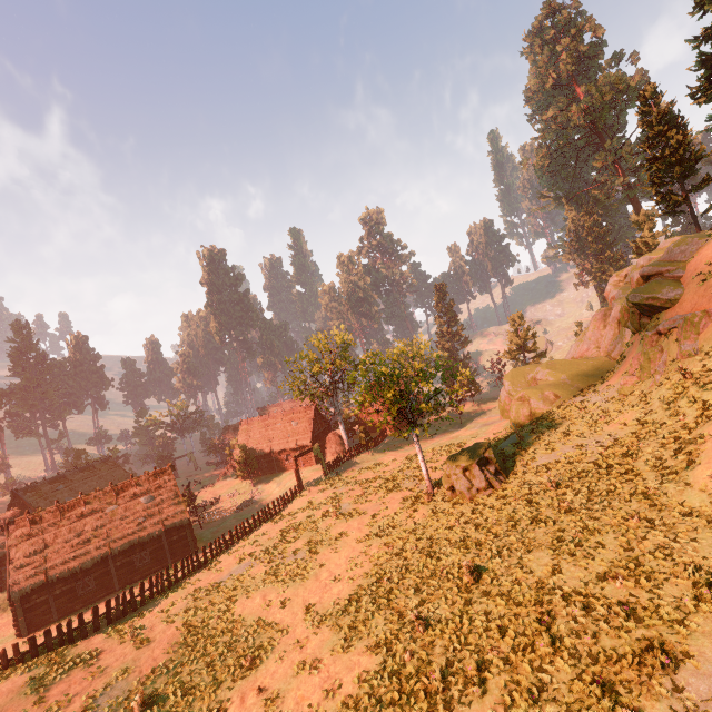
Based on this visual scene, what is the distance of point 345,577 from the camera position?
1888 cm

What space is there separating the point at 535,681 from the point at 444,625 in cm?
376

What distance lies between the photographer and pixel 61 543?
95.4 feet

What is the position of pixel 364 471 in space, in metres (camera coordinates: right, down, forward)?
(0.86, 11.83, 36.56)

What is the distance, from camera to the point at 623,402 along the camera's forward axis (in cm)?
2136

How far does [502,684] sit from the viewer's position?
31.9 feet

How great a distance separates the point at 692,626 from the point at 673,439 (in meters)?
9.28

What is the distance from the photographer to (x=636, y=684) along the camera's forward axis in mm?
8375

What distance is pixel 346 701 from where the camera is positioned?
465 inches

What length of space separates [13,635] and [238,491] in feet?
79.1

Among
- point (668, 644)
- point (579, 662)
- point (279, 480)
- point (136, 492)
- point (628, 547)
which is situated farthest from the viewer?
point (279, 480)

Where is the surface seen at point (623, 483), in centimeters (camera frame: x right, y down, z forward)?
(1157, 551, 1540)

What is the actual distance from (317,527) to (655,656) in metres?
20.7

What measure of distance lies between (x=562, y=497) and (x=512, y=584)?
17.7ft

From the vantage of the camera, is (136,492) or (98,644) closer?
(98,644)

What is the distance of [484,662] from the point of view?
1064 centimetres

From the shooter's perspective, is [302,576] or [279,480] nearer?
[302,576]

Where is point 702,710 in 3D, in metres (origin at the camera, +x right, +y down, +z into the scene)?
(7.24, 7.40, 7.43)

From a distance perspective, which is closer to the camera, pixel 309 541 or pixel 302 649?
pixel 302 649

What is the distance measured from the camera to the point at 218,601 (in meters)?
20.5

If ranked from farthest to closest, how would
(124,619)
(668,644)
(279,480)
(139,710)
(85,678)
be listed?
(279,480), (124,619), (85,678), (139,710), (668,644)

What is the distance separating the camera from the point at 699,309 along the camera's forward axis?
1867cm

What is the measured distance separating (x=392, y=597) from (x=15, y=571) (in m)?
30.1
